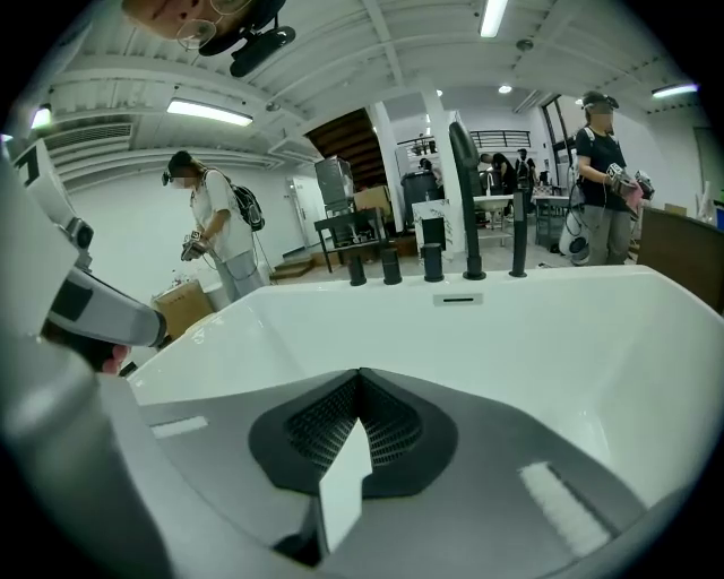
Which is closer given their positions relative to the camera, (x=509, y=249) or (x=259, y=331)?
(x=259, y=331)

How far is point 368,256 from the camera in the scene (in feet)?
9.727

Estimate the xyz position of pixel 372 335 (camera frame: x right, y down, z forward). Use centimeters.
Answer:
(3.5, 13.5, 46.8)

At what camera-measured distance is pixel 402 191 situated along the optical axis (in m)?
2.864

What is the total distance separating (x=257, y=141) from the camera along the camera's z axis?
248.4 cm

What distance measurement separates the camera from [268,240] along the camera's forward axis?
357.4 centimetres

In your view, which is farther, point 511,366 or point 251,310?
point 251,310

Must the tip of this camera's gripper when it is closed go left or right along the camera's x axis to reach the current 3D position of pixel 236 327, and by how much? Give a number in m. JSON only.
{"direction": "left", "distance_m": 0.447}

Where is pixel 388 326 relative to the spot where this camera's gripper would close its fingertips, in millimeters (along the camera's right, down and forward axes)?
(82, 50, 333)

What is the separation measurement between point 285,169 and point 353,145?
202.8cm

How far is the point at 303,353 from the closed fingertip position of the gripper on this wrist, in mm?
575

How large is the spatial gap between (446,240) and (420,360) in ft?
6.433

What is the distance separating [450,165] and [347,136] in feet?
7.441

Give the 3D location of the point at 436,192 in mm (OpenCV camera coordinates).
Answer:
(1202, -1497, 2378)

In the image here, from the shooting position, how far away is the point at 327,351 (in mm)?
558

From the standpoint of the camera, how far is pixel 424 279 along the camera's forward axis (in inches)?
15.58

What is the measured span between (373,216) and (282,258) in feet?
8.913

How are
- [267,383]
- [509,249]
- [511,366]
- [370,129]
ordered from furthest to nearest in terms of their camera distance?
[370,129]
[509,249]
[267,383]
[511,366]

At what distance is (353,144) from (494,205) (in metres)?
2.997

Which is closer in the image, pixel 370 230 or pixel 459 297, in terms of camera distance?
pixel 459 297

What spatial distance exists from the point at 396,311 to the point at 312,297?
254 millimetres

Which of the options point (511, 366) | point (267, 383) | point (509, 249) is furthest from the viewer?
point (509, 249)

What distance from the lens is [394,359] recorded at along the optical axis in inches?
18.31

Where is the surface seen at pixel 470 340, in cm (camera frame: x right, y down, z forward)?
(26.7, 13.1, 36.4)

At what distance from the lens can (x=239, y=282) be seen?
42.74 inches

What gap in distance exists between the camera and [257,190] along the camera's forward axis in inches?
126.52

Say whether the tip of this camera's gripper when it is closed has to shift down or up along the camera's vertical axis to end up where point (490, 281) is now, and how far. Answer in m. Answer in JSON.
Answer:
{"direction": "up", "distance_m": 0.066}
